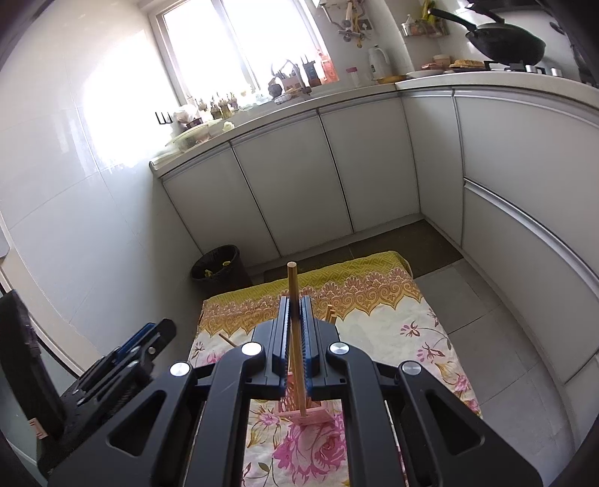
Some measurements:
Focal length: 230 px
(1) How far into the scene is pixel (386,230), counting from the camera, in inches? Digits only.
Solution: 47.5
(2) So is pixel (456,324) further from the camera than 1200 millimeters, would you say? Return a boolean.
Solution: False
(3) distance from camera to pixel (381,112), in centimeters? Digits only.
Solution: 85.6
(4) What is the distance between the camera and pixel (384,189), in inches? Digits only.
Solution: 41.6
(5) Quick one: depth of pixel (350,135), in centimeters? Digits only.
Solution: 91.3
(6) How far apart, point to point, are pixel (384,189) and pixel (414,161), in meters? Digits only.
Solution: 0.220
